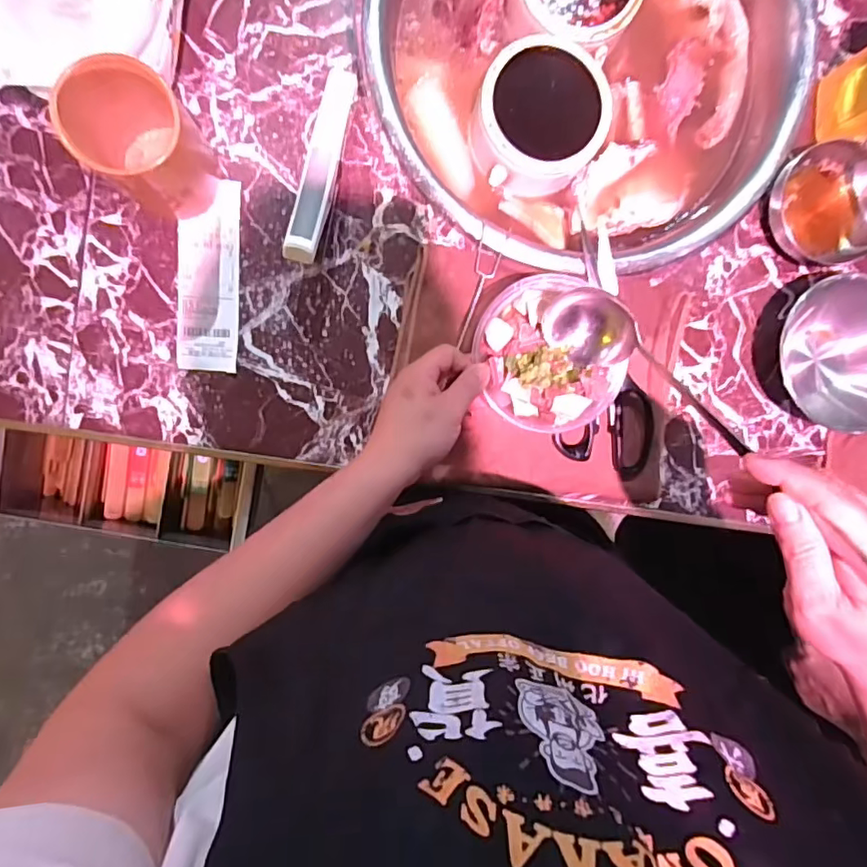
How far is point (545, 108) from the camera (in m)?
0.532
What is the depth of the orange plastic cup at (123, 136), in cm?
46.7
